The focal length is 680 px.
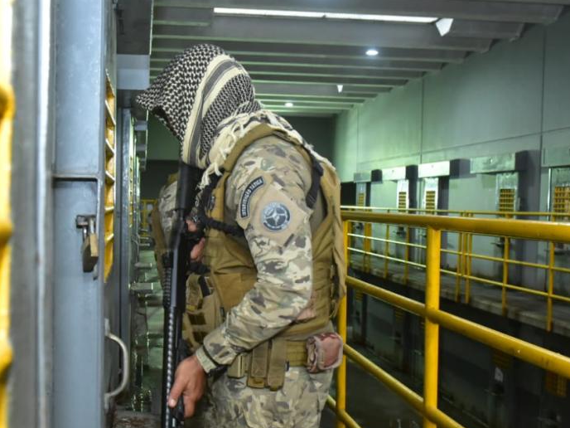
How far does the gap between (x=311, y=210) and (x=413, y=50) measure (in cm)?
909

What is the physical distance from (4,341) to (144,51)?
10.4 feet

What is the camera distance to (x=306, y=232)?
2.08 m

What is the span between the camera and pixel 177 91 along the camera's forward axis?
99.3 inches

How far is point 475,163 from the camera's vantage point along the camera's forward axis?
10.7 m

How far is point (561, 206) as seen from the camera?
344 inches

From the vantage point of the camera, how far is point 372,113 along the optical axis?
15.6 metres

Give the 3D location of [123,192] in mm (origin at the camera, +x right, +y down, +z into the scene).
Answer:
(-1013, -132, 4154)

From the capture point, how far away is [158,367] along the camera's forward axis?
641 cm

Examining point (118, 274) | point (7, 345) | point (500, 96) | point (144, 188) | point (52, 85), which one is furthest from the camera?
point (144, 188)

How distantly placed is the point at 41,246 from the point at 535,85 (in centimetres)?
935

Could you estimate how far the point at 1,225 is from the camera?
81cm

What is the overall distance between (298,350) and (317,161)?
2.09ft

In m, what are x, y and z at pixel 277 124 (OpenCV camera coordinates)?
(-0.03, -0.29, 2.22)

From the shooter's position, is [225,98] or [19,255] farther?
[225,98]

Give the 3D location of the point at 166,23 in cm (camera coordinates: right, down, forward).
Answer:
(-152, -241, 858)

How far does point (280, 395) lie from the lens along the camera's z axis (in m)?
2.21

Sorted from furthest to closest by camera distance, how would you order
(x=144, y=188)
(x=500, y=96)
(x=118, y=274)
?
(x=144, y=188)
(x=500, y=96)
(x=118, y=274)

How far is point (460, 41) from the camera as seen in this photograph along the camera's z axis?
1037 centimetres

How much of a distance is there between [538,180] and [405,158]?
15.3 ft

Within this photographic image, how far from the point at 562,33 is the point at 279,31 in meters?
3.54

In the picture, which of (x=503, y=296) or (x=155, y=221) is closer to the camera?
(x=155, y=221)

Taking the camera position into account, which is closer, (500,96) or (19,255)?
(19,255)
